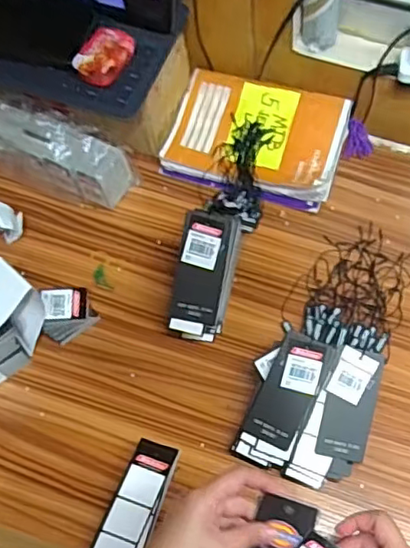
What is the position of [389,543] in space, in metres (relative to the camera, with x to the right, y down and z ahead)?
(0.137, 0.201, 0.381)

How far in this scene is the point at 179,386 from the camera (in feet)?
1.97

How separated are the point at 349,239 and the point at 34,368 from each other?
1.253ft

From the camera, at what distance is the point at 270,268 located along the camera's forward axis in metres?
0.66

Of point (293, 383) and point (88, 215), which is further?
point (88, 215)

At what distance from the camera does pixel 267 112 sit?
751mm

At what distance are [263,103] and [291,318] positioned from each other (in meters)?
0.28

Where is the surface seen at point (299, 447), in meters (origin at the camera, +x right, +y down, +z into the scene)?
(0.092, 0.171, 0.530)

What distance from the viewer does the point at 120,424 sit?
591 millimetres

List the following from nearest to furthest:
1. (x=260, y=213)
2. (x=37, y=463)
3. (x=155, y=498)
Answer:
(x=155, y=498) → (x=37, y=463) → (x=260, y=213)

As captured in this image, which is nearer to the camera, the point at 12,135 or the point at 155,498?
the point at 155,498

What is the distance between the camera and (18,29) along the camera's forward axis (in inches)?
31.99

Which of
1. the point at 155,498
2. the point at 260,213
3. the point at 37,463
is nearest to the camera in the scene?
the point at 155,498

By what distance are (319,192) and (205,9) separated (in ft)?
0.83

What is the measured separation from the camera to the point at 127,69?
2.234 ft

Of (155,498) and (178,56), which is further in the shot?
(178,56)

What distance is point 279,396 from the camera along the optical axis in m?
0.54

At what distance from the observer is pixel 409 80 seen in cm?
67.5

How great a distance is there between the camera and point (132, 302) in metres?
0.66

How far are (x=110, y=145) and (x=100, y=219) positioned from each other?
85 mm

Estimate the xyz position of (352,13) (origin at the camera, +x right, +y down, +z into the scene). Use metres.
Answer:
(0.177, -0.296, 0.722)

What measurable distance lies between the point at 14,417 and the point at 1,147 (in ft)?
0.94

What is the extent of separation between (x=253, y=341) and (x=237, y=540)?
25.1 centimetres
